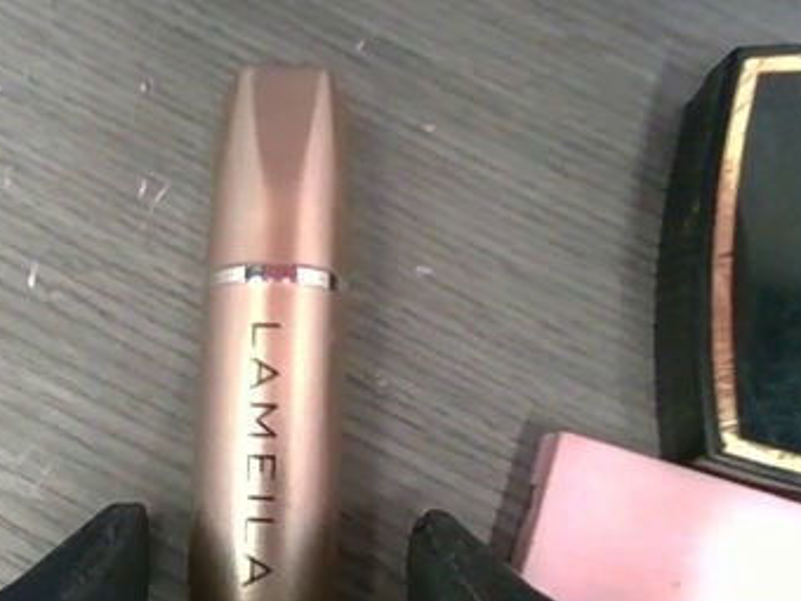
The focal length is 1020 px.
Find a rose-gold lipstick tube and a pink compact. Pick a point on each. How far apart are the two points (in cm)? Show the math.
Rose-gold lipstick tube: at (265, 448), depth ≈ 13.6 cm
Pink compact: at (731, 578), depth ≈ 14.5 cm
Gap across the image ≈ 6.9 cm
Depth gap = 14.5 - 13.6 = 0.9 cm
Distance = √(gap across the image² + depth gap²) = √(6.9² + 0.9²) = 7.0 cm
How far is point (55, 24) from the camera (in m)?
0.166
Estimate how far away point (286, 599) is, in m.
0.135
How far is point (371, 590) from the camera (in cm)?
15.4
